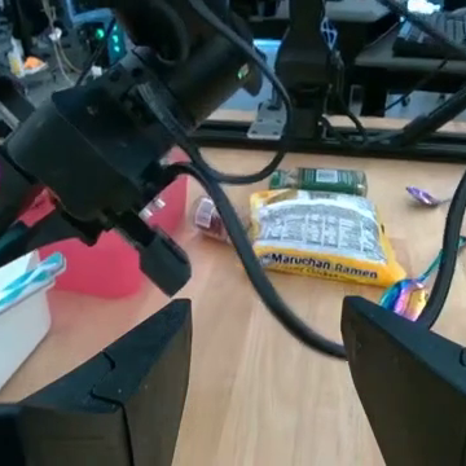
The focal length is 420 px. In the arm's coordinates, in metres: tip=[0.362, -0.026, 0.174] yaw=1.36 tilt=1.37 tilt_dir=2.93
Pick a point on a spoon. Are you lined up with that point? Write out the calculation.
Spoon: pixel (423, 198)
Spot straight below the gripper: below the image
Offset right in the image ≈ 0.224 m
Offset up in the image ≈ 0.356 m
Image right, in the arm's axes = (cos(yaw), sin(yaw)) = (cos(1.36), sin(1.36)) = (0.209, 0.978)
Image up, in the arm's axes = (-sin(yaw), cos(yaw)) = (-0.978, 0.209)
Move = offset right · image right + offset up · image up = 0.224 · (0.209, 0.978) + 0.356 · (-0.978, 0.209) = (-0.301, 0.293) m
New position = tip + move = (0.362, -0.026) + (-0.301, 0.293) = (0.061, 0.267) m
Distance to move = √((-0.301)² + 0.293²) = 0.420 m
Lined up (within 0.02 m)? 0.420 ≥ 0.02, so no
